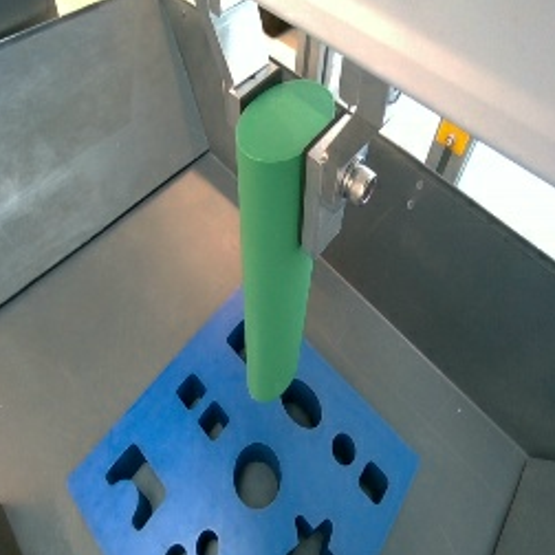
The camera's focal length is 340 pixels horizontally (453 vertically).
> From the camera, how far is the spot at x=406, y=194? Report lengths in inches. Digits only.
15.2
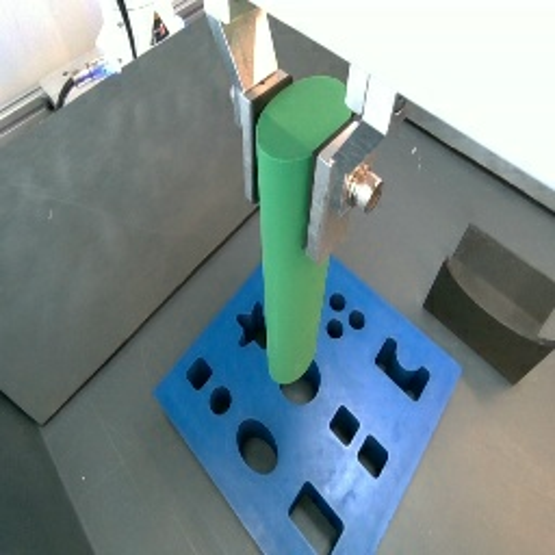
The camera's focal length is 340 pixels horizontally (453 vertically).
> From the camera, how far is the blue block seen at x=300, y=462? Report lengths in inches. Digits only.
12.5
